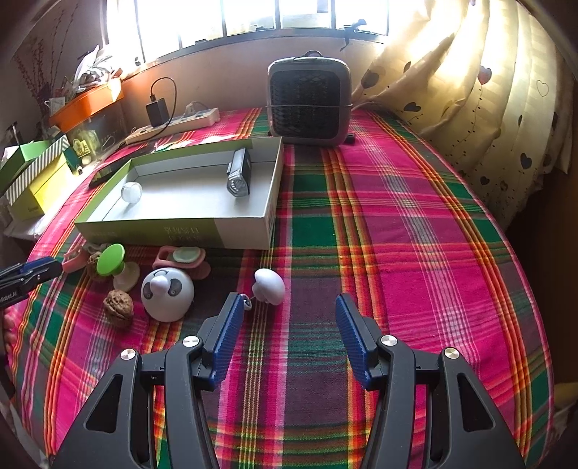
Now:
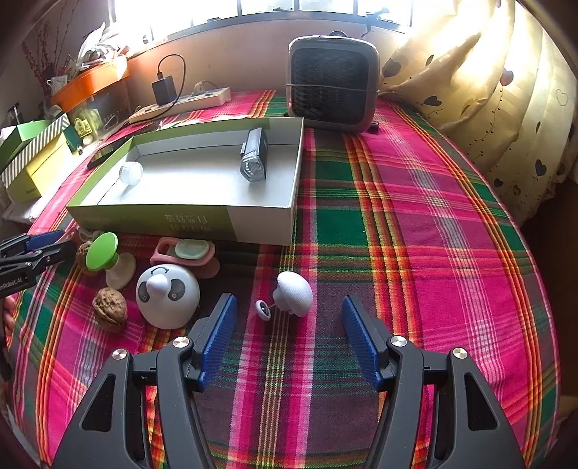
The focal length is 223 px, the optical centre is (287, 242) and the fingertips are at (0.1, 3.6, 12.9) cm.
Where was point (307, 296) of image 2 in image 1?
[279, 287]
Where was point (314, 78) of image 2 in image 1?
[292, 98]
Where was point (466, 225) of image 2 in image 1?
[436, 222]
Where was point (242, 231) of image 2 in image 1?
[228, 239]
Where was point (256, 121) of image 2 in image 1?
[240, 142]
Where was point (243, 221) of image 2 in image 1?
[229, 230]
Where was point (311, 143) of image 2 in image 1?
[291, 159]
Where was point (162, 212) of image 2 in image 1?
[161, 226]
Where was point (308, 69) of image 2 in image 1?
[286, 90]
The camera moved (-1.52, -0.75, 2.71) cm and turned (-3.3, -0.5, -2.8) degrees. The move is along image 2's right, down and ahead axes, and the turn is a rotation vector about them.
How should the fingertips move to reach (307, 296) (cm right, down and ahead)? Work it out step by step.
Match in image 1: (279, 287)
Lens distortion: small
With the camera's turn undone = (279, 287) rotated by (3.3, 0.5, 2.8) degrees = (279, 273)
Parallax in x = 279 − 307 = -28 px
Pixels from centre = 279 − 287 = -8 px
Depth = (focal length × move right − pixels from centre × move ahead) / parallax = (223 × (-1.52) − (-8) × 2.71) / (-28) = (-338.96 − (-21.68)) / (-28) = -317.28 / (-28) = 11.3 cm
Right of the camera = (x − centre x) × depth / focal length = (307 − 287) × 11.3 / 223 = 1.0 cm
Down from the camera = (y − centre y) × depth / focal length = (296 − 242) × 11.3 / 223 = 2.7 cm
Offset = (right, down, depth) − fingertips = (1.0, 2.7, 11.3) − (0.1, 3.6, 12.9) = (0.9, -0.9, -1.6) cm
If I closed now, would that point be between the fingertips? maybe
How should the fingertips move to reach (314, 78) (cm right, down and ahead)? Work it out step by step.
Match in image 1: (292, 98)
Lens distortion: too large to triangulate
Depth ≈ 21.2 cm
Right of the camera ≈ 3.3 cm
Down from the camera ≈ -19.6 cm
Offset = (right, down, depth) − fingertips = (3.3, -19.6, 21.2) − (0.1, 3.6, 12.9) = (3.2, -23.2, 8.3) cm
If I closed now, would that point be between the fingertips? no
